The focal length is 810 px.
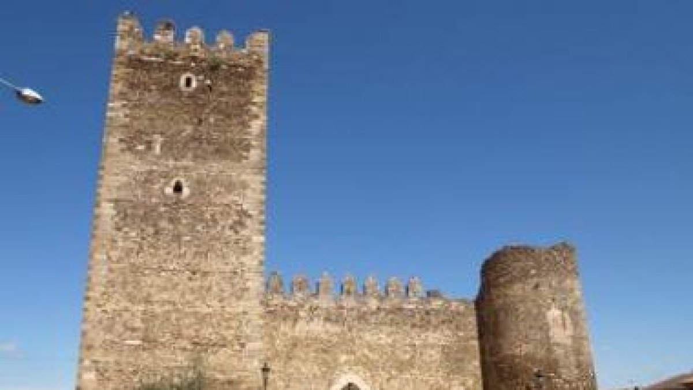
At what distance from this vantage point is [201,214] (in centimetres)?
1585

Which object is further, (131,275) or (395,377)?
(395,377)

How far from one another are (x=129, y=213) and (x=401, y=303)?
21.5 feet

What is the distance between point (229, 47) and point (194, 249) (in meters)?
4.69

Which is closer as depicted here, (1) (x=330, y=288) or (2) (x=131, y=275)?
(2) (x=131, y=275)

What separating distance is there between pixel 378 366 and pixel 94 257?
6.55 meters

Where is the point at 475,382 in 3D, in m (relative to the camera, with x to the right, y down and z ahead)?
(2.91, 4.22, 18.33)

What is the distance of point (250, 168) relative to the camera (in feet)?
53.9

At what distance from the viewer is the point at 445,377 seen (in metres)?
18.2

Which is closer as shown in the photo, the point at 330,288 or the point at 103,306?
the point at 103,306

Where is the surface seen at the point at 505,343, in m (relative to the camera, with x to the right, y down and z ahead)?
(3.46, 3.24, 17.73)

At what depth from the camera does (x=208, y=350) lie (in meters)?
14.9

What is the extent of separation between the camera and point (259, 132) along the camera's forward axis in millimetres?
16781

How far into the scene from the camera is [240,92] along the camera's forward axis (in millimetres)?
17000

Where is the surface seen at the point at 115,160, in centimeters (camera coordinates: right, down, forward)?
(-452, -68, 1586)

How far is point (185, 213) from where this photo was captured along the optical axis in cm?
1577

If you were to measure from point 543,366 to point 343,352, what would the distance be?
13.9 ft

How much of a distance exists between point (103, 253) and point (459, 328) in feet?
26.9

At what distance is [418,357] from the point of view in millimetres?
18141

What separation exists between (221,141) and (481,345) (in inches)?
295

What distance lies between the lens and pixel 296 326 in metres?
17.6
